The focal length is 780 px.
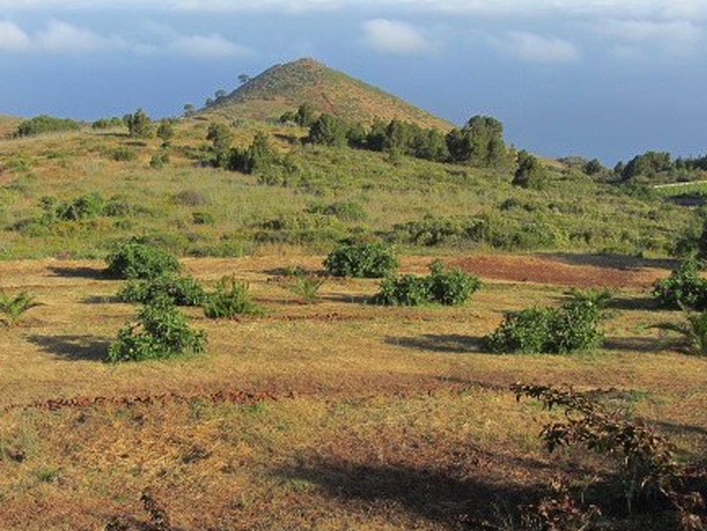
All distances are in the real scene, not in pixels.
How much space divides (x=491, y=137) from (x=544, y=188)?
29.1 feet

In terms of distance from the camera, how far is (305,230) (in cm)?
2276

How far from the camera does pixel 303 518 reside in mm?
5546

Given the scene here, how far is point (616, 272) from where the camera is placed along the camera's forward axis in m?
18.5

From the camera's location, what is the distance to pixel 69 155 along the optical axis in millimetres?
38572

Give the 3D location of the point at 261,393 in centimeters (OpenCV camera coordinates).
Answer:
(-100, 139, 841)

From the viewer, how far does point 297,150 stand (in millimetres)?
42629

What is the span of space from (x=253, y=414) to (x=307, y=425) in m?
0.63

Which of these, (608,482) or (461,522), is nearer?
(461,522)

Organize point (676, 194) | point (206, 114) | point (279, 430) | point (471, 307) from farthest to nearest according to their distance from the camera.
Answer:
point (206, 114) > point (676, 194) > point (471, 307) > point (279, 430)

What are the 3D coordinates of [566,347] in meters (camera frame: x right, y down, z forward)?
(2.76, 1.07, 10.35)

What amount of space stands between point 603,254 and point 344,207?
9773 mm

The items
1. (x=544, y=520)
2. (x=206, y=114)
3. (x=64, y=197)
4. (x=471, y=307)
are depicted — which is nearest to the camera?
(x=544, y=520)

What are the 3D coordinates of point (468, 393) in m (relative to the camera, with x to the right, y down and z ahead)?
(1.21, 1.36, 8.36)

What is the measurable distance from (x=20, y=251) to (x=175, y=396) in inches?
568

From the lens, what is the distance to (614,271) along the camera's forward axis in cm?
1866

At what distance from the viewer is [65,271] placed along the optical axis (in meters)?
18.0

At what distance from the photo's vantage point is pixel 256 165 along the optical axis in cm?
3599

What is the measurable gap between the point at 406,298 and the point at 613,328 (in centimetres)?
335

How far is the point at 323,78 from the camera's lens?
78135 millimetres

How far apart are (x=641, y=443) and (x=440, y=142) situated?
144 ft

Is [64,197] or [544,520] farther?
[64,197]
